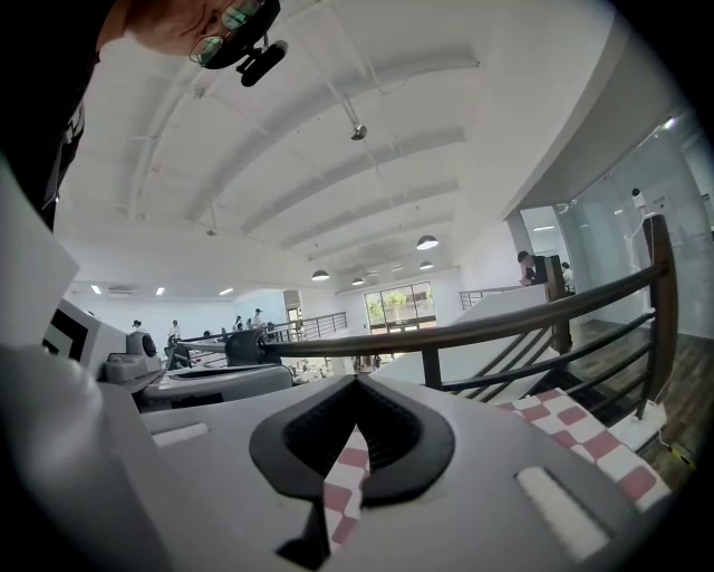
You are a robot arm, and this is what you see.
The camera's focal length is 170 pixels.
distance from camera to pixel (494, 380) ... 0.47 meters
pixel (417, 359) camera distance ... 1.81 meters
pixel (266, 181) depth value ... 2.62 meters
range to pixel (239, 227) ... 3.66 meters
